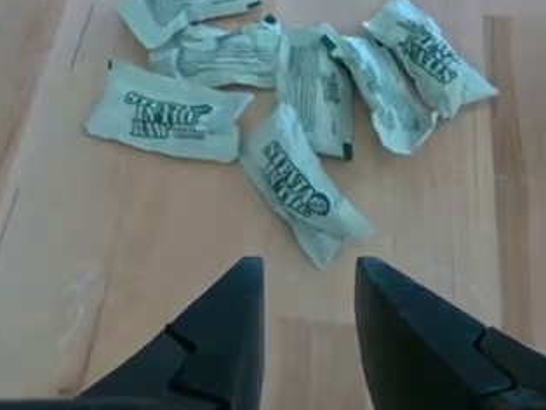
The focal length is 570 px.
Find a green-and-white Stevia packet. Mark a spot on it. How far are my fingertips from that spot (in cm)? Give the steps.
Where the fingertips would meet: at (324, 290), depth ~ 10.9 cm
Green-and-white Stevia packet: at (451, 82), depth ~ 20.8 cm
Forward = object depth - fingertip depth = 20.8 - 10.9 = 9.9 cm
Right of the fingertips ~ 5.7 cm
Down from the fingertips ~ -6.0 cm
Straight-line distance = sqrt(forward**2 + right**2 + down**2) = sqrt(9.9**2 + 5.7**2 + (-6.0)**2) = 12.9 cm
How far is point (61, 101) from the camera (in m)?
0.218
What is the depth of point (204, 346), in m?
0.069
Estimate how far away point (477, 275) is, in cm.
18.7
